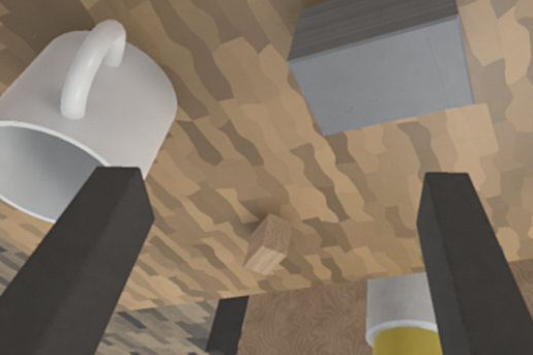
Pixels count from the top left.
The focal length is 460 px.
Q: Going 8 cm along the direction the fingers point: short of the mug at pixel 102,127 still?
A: yes
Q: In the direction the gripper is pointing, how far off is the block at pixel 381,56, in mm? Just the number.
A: 105
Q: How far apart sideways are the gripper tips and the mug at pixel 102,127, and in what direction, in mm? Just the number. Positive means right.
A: -101
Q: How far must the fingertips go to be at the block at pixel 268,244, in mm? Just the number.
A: 251
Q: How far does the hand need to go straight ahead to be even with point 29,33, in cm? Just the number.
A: 17.5
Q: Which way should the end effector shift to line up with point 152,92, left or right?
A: left
